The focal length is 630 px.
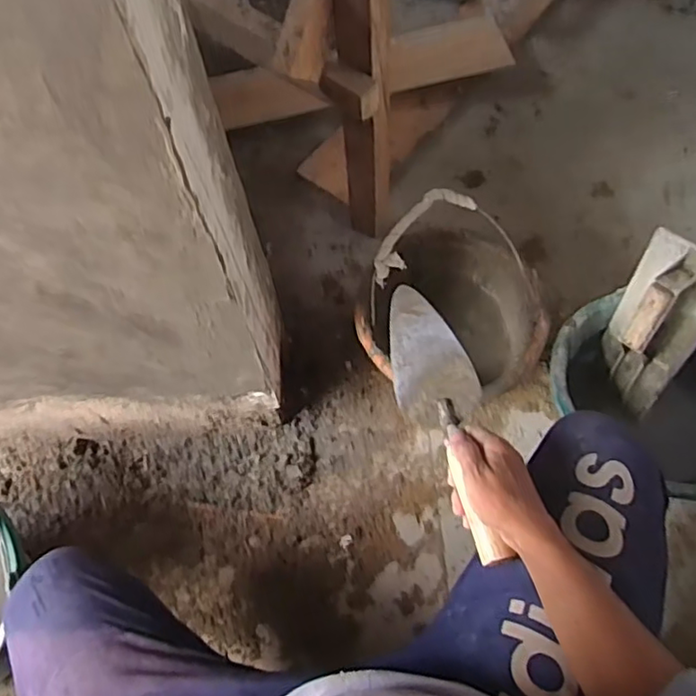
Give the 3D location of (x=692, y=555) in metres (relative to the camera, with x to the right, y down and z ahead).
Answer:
(0.469, 0.282, 0.854)

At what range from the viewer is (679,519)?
2.858 ft

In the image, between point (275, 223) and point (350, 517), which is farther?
point (275, 223)

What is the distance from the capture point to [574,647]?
50.7cm

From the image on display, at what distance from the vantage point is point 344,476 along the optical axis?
91.2 cm

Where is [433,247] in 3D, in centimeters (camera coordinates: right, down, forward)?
(12.0, -14.2, 88.3)

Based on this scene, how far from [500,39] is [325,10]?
58.2 cm

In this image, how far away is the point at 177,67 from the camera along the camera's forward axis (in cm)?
44.3

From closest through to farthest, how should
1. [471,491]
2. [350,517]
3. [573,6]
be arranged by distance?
[471,491] → [350,517] → [573,6]

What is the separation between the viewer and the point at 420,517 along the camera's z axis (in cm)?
88.3

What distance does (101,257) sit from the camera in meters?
0.52

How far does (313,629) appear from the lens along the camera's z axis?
2.701 ft

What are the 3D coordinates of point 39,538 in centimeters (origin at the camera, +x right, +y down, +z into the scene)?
(-43.3, 26.7, 87.5)

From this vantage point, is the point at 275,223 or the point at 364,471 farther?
the point at 275,223

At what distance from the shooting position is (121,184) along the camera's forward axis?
1.423 feet

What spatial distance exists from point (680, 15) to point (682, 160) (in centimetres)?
36.4

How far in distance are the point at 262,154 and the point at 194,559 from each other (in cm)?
73.7

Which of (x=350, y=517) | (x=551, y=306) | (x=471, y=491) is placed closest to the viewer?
(x=471, y=491)

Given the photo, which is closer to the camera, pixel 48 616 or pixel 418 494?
pixel 48 616

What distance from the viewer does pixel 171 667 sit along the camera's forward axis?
0.57m

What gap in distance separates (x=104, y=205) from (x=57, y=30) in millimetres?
143

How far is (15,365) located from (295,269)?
1.607 ft

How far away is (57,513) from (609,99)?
46.12 inches
